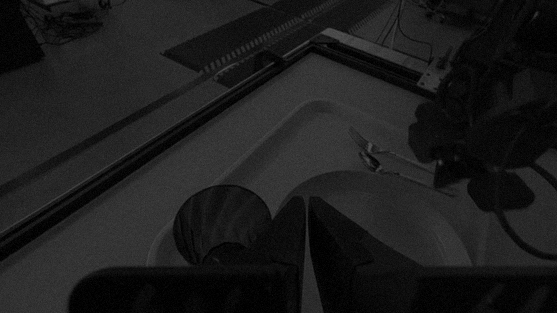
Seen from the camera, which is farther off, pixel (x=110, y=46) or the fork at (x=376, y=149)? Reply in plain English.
Of pixel (x=110, y=46) and the fork at (x=376, y=149), the more remote from the camera is pixel (x=110, y=46).

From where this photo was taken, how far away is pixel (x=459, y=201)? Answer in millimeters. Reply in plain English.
Pixel (x=459, y=201) appears at a camera distance of 496 mm.

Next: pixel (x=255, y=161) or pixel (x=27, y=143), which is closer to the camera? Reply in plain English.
Of pixel (x=255, y=161) and pixel (x=27, y=143), the camera is closer to pixel (x=255, y=161).

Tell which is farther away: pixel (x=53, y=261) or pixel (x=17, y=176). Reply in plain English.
Between pixel (x=53, y=261) and pixel (x=17, y=176), the greater distance from the camera belongs to pixel (x=17, y=176).

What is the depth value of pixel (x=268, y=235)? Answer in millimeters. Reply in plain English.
The range from the camera to pixel (x=268, y=235) is 73 mm.

